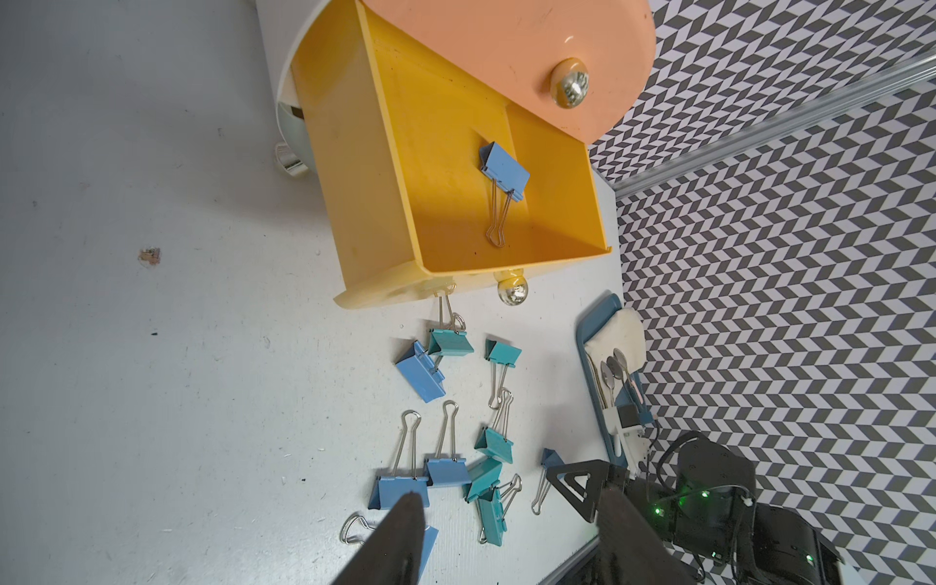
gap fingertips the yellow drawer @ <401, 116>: 24 cm.
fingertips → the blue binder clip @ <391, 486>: 23 cm.
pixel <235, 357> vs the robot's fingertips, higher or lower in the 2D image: Higher.
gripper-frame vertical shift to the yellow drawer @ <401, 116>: 10 cm up.
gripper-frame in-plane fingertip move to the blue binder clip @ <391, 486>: 9 cm to the left and 17 cm down.
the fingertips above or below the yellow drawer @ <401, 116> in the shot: Below.
